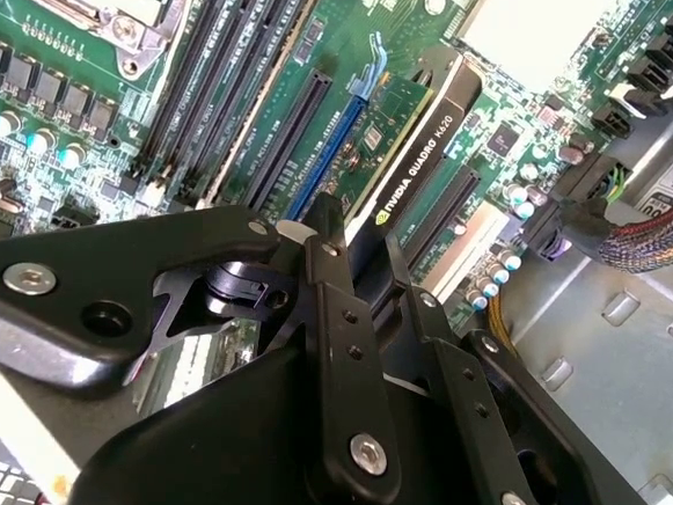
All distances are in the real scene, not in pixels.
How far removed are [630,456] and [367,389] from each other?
139 millimetres

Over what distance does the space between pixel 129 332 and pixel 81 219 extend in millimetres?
161

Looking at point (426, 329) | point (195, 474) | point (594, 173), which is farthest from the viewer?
point (594, 173)

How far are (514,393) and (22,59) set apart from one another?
20.1 centimetres

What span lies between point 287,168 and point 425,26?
8.2 centimetres

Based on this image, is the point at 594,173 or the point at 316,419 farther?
the point at 594,173

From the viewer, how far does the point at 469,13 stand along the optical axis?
0.607 ft

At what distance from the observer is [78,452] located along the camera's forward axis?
0.189ft

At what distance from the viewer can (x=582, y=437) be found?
0.094 m

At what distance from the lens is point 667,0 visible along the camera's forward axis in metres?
0.192

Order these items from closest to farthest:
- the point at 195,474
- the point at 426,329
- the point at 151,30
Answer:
the point at 195,474
the point at 426,329
the point at 151,30

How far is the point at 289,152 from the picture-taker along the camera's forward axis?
0.199m

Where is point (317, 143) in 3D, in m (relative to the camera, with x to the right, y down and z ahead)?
(-0.008, -0.048, 0.200)

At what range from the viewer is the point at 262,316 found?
0.115 meters

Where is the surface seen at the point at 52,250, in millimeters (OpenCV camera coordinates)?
(-46, 0, 73)

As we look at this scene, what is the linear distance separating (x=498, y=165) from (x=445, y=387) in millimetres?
155

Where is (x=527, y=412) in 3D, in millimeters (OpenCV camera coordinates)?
(41, 35, 99)

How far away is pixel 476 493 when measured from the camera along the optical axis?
0.066 meters

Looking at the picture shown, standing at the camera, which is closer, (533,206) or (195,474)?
(195,474)

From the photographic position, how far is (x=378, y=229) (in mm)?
147

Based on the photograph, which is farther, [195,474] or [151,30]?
[151,30]

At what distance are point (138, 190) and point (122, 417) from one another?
146mm

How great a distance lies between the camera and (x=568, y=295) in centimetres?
21.2
